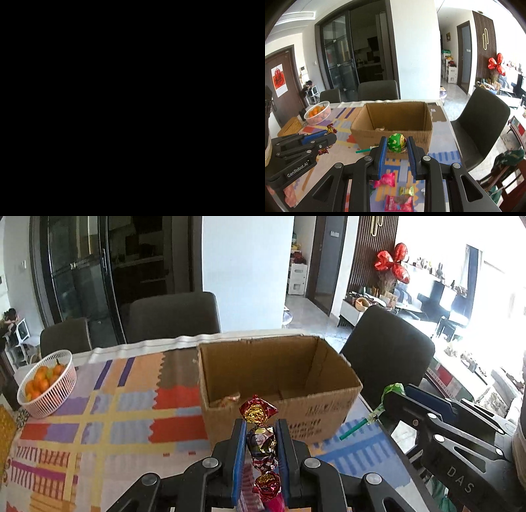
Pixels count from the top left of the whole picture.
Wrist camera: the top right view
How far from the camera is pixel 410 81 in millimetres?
1394

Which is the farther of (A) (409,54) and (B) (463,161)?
(A) (409,54)

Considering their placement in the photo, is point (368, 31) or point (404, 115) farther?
point (368, 31)

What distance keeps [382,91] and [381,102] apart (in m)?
0.141

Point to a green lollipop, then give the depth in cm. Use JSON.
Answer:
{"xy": [396, 143], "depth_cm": 11.8}

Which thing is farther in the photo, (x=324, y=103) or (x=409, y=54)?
(x=409, y=54)

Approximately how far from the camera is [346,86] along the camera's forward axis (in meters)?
1.767

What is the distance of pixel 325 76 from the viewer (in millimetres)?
1597

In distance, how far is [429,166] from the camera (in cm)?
6.7

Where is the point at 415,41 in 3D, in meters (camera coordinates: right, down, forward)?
(0.238, -0.928, 1.057)

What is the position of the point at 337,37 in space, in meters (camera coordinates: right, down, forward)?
(-1.056, -1.340, 1.178)

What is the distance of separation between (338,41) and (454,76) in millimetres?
3534

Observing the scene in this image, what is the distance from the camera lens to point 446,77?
3.301m

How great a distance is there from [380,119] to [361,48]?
12.629ft

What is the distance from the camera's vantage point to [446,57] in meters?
3.111

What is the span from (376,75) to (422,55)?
98.91 inches

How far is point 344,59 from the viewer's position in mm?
1436

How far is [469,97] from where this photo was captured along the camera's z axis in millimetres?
2168
